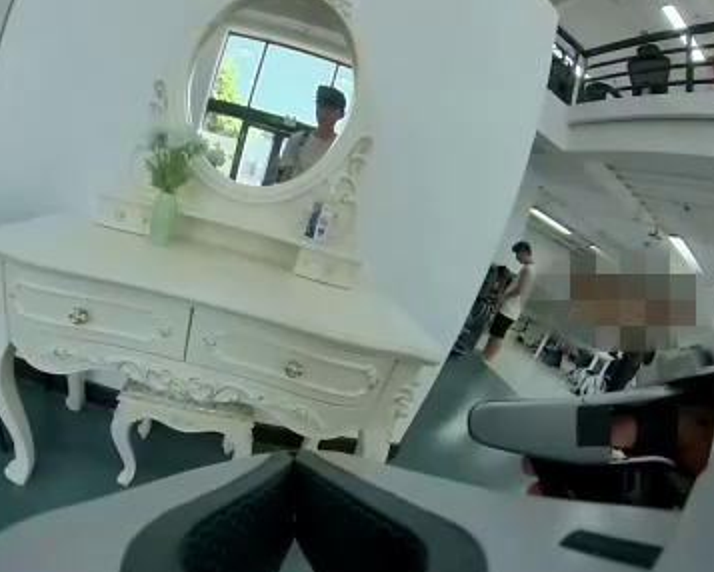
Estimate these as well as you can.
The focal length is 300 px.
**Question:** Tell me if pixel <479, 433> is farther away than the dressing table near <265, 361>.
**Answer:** No.

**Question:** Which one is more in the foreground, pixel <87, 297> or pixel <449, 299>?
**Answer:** Pixel <87, 297>.

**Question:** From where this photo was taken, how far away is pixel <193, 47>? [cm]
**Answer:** Approx. 61.2 centimeters.

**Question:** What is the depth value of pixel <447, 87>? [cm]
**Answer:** Approx. 87.1 centimeters.

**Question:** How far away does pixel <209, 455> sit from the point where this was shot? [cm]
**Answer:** Approx. 89.9 centimeters.

